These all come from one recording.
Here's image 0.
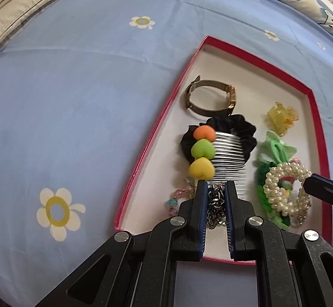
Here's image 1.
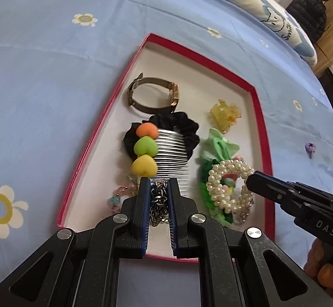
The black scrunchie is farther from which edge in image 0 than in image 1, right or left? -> left
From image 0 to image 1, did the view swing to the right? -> yes
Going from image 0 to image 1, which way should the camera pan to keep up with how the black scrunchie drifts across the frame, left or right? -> left
